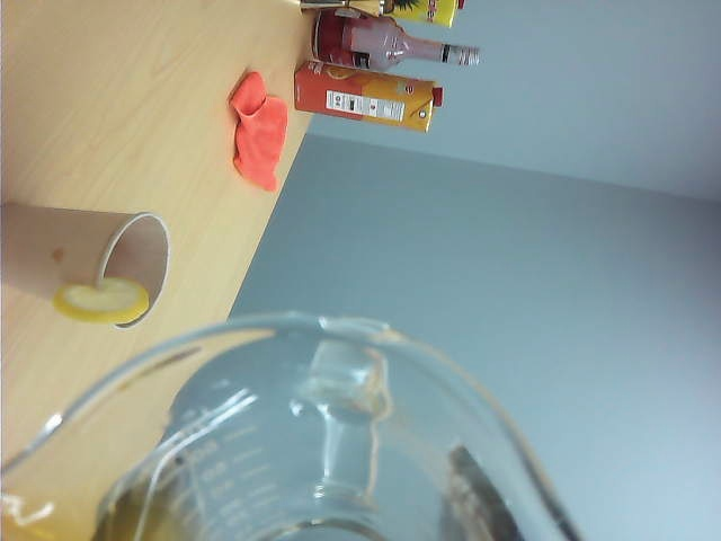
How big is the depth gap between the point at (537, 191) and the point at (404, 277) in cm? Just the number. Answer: 31
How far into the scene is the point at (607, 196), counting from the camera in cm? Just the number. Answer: 229
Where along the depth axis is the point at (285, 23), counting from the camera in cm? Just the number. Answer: 76
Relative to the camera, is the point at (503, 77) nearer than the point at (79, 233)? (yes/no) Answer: No
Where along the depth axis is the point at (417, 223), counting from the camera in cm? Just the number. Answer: 222
